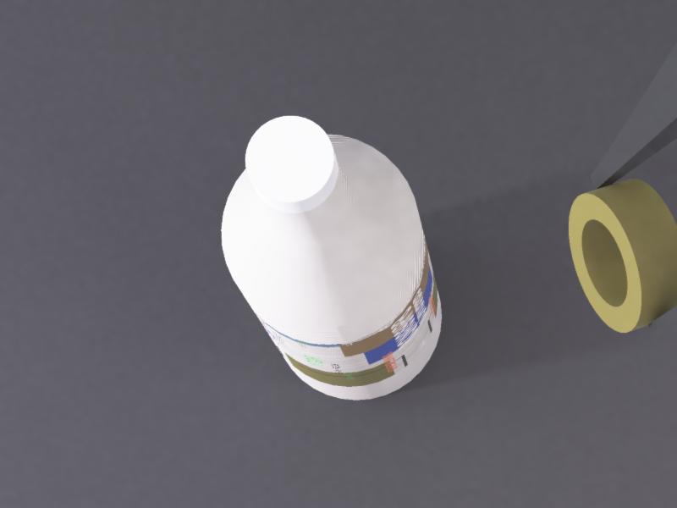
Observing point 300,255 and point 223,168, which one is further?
point 223,168

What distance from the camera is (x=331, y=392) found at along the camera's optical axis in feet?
3.751

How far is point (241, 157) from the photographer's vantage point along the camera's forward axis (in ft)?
3.877

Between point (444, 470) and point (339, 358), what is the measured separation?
0.125 meters

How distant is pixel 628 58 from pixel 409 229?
0.245 meters

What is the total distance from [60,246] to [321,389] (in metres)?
0.140

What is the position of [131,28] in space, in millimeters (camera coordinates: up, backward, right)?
(105, -1199, -96)

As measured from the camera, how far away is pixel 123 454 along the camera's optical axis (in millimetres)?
1158

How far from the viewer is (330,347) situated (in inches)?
39.96

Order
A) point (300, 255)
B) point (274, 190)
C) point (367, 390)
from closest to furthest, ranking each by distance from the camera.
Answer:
point (274, 190) < point (300, 255) < point (367, 390)

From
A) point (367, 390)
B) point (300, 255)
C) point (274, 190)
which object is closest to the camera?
point (274, 190)

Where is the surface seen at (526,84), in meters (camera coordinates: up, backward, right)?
(0.078, -1.177, 0.086)

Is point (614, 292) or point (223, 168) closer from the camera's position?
point (614, 292)

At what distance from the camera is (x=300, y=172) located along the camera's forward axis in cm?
86.7

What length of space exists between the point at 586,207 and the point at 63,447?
13.81 inches

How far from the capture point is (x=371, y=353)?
1045 millimetres

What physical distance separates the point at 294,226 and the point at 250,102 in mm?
290

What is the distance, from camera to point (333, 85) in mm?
1185

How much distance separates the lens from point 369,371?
3.553ft

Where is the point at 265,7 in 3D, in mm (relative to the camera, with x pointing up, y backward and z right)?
(115, -1195, -34)

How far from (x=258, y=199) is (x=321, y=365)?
5.57 inches

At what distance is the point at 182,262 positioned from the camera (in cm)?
117.4
